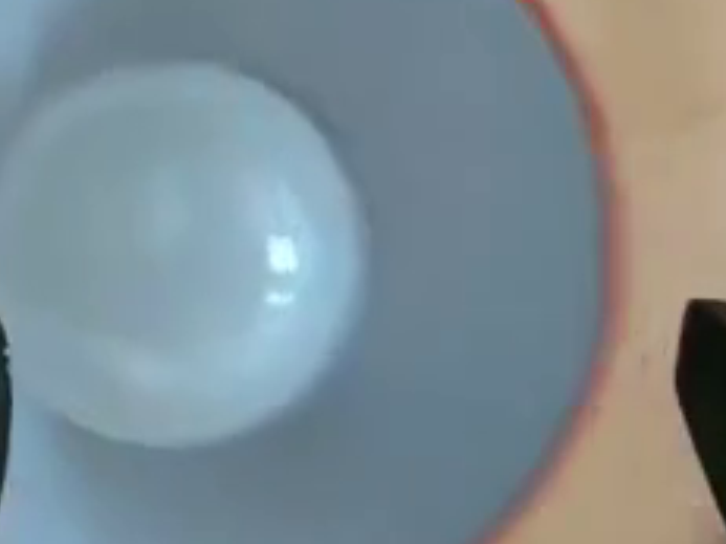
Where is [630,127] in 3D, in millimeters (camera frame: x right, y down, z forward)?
(81, -45, 320)

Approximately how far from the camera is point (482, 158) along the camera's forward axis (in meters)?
0.174

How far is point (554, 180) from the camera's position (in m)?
0.168

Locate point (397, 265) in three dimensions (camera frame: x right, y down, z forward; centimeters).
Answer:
(0.6, -0.1, 19.0)

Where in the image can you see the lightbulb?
(171, 256)

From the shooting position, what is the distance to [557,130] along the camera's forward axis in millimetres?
165

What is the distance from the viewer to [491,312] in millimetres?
178

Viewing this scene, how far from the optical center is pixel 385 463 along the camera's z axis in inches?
7.03

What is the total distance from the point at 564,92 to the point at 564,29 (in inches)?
6.25

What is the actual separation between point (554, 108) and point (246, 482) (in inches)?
3.24

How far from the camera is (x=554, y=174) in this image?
16.8cm

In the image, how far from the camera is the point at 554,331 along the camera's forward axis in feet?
0.558

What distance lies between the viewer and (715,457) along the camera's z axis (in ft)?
0.342

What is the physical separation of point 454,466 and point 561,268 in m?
0.037

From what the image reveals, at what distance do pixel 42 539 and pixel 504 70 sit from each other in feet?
0.340
